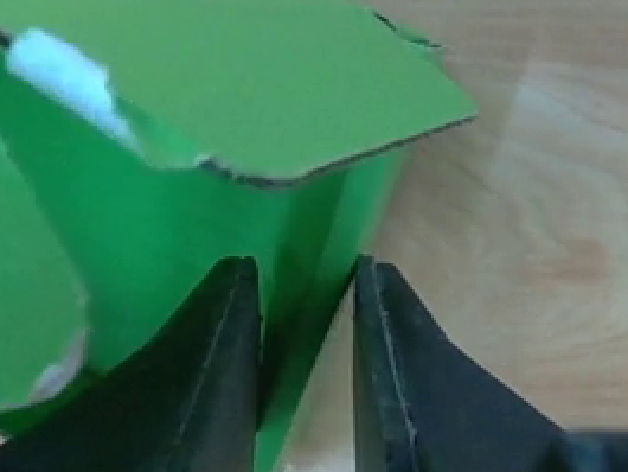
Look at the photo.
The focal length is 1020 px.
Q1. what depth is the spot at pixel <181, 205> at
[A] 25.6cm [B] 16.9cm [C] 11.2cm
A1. B

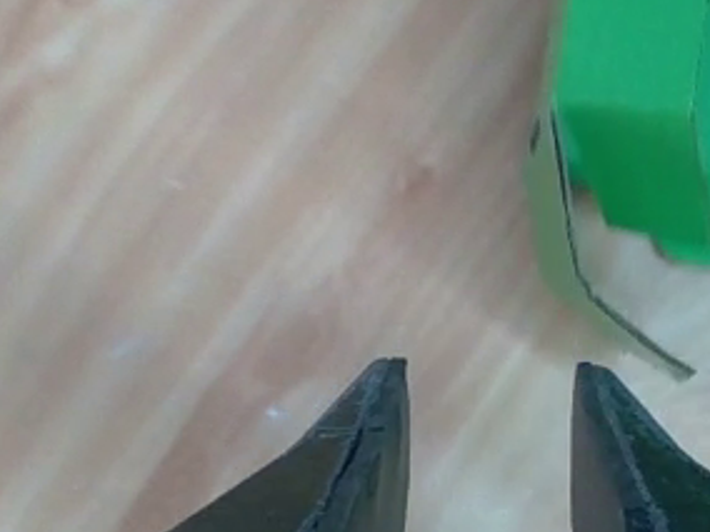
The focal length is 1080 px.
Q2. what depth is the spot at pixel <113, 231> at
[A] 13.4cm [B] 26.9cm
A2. B

